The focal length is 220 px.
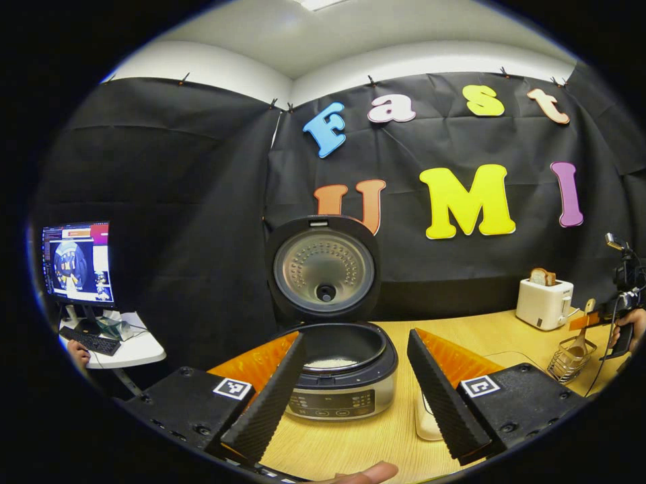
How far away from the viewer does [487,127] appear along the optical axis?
0.525 m

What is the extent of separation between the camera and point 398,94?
74.0 cm

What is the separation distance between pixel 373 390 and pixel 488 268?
0.642 meters

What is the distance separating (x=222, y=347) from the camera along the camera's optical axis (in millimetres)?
797

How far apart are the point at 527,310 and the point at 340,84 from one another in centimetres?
158.9

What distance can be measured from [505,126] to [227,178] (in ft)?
4.065

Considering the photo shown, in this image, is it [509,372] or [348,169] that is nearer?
[509,372]

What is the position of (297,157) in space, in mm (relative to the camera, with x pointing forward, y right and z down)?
(1032, -146, -496)

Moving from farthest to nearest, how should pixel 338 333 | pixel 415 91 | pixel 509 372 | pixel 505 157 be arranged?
pixel 415 91 → pixel 505 157 → pixel 338 333 → pixel 509 372

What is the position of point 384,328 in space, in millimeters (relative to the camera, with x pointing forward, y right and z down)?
(686, 211, 356)

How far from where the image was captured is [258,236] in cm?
101.6

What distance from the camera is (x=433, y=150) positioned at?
26.44 inches

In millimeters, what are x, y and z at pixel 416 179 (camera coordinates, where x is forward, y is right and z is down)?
(717, 344, -271)

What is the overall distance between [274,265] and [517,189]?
804mm

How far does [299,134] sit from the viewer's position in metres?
1.050

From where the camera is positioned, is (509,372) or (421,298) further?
(421,298)

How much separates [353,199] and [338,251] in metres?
0.530

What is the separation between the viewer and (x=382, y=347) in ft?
0.936

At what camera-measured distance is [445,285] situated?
65.6 centimetres

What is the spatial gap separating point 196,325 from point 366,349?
76.6 cm

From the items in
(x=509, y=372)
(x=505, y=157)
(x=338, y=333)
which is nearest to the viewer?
(x=509, y=372)

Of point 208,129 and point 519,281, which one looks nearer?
point 519,281

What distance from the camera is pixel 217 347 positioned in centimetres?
78.0
